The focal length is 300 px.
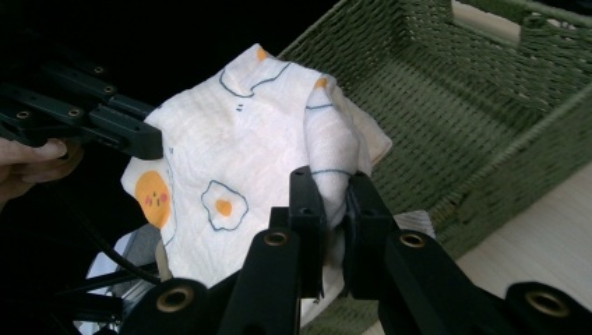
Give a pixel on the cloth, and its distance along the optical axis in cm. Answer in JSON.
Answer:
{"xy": [245, 147], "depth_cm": 15.7}

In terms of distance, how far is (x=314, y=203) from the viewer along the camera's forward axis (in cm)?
8.2

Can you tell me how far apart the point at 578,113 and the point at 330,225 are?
8.22 inches

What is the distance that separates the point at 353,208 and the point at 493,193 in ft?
0.59

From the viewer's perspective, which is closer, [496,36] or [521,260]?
[521,260]

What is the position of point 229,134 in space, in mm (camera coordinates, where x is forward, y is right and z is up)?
(165, -36, 18)

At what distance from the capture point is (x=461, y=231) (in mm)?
231

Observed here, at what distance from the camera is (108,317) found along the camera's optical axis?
1247mm

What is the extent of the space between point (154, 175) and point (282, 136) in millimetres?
97

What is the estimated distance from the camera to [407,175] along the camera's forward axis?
33.6cm

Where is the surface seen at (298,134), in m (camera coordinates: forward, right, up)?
(0.140, 0.001, 0.015)

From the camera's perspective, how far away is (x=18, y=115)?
0.16m

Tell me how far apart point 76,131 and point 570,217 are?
0.37 m

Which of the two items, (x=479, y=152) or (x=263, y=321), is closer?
(x=263, y=321)

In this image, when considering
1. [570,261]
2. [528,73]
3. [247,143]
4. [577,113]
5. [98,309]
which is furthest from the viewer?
[98,309]

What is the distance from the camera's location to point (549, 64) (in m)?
0.25

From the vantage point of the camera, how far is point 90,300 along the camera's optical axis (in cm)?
122.6

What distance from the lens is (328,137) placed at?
0.331ft
